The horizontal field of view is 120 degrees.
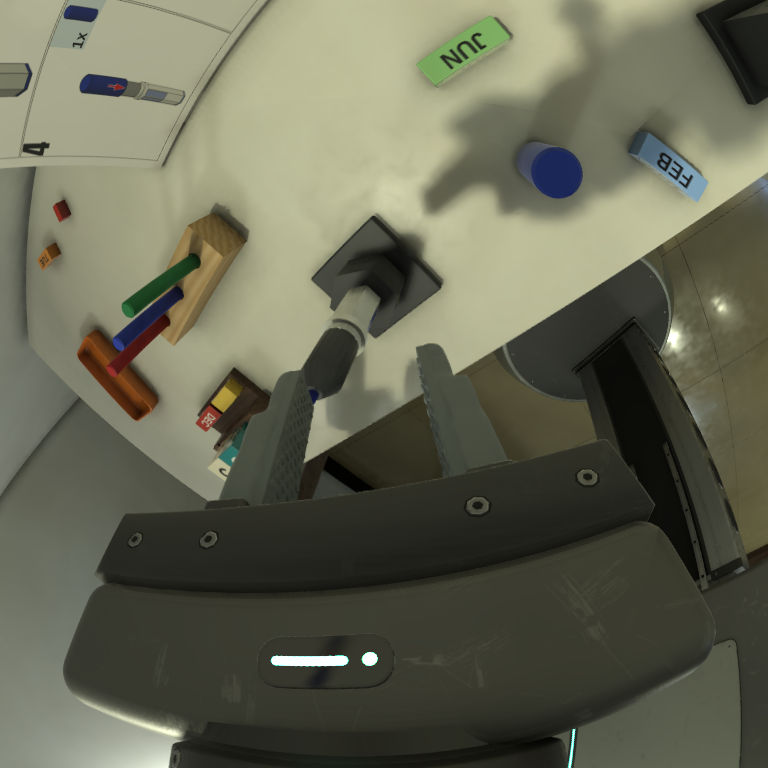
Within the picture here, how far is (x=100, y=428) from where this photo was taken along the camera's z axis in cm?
106.9

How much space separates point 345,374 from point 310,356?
22 mm

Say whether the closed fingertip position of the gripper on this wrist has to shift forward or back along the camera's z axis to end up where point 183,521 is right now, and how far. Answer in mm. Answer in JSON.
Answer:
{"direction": "back", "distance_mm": 87}

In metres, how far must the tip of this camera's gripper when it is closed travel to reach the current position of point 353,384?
0.232

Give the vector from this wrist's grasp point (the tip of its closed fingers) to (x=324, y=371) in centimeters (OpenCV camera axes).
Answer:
(-2.2, -0.4, 3.7)

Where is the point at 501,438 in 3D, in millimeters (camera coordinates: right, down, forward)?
(496, 230, 1482)

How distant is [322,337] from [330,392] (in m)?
0.038

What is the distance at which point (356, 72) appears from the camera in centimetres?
19.2

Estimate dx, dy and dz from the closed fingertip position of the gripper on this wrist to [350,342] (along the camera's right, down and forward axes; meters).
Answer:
(-0.011, -0.022, 0.060)

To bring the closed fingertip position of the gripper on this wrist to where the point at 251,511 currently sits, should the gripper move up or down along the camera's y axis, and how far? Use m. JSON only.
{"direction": "down", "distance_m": 0.028}

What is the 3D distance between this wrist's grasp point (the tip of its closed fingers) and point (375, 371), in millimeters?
214

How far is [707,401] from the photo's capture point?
1.110 metres

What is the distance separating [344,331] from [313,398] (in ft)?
0.167

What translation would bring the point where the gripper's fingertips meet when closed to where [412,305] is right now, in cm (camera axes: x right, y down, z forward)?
(3.3, -6.3, 14.6)

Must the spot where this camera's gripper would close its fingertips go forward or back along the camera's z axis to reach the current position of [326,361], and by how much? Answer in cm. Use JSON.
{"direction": "forward", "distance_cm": 3.9}

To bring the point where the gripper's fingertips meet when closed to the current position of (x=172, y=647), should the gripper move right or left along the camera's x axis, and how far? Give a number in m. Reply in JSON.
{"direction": "left", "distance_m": 0.024}

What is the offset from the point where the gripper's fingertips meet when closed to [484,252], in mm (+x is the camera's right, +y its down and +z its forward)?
(87, -100, 113)

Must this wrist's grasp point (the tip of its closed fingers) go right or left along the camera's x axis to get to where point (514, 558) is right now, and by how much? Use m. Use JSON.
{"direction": "right", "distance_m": 0.029}

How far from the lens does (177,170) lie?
10.21 inches

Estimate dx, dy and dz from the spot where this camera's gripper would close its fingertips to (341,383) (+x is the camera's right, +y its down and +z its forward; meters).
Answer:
(-0.014, 0.002, 0.044)
